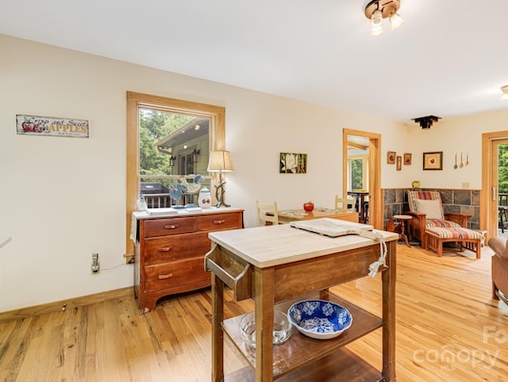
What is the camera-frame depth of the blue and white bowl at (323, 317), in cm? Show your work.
Edges: (288, 318), (352, 318)
Actual size parallel to the image plane ≈ 35.0 cm
Apparent size = 352 − 288 = 64 px
Focal length ≈ 260 px
Depth = focal length × actual size / apparent size = 260 × 35.0 / 64 = 142.2 cm
